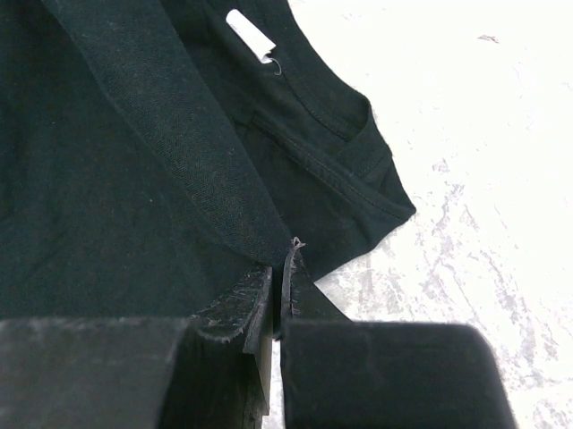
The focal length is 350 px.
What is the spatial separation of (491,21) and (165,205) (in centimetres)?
23.6

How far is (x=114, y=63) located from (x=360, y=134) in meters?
0.132

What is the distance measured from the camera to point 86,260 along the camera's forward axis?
216 millimetres

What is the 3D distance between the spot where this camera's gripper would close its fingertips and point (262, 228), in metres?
0.018

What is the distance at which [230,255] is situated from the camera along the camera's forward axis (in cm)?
21.6

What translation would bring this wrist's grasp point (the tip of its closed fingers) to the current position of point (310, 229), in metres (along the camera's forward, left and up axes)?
(0.063, -0.015, 0.009)

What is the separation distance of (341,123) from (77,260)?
0.182 meters

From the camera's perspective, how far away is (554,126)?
0.752 ft

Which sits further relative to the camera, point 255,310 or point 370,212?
point 370,212

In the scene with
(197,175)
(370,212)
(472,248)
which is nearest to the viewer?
(197,175)

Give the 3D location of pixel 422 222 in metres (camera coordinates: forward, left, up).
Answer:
(0.226, -0.083, -0.006)

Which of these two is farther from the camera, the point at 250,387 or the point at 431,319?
the point at 431,319

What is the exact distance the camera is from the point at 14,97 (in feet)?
0.656

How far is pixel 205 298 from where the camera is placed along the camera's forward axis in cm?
22.3

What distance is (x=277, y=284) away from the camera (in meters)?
0.108

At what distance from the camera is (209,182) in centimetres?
13.8

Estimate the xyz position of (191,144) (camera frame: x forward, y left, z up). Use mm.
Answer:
(137, 40, 27)

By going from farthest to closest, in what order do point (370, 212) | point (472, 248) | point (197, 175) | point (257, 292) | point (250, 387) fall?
point (472, 248) → point (370, 212) → point (197, 175) → point (257, 292) → point (250, 387)

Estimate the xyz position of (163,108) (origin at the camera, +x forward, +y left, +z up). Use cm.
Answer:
(13.7, 5.1, 4.1)

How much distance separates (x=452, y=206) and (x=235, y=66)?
161 millimetres

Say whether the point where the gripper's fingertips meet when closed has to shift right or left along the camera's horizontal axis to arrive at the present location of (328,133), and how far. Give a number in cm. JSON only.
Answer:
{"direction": "right", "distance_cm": 2.6}

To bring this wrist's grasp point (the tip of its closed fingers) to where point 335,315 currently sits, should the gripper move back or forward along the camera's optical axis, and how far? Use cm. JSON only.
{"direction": "back", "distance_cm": 6.8}

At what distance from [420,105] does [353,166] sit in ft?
0.197

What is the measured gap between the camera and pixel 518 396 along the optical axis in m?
0.244

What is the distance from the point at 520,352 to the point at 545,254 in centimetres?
7.0

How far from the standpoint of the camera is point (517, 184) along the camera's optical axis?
0.230m

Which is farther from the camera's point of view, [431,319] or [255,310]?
[431,319]
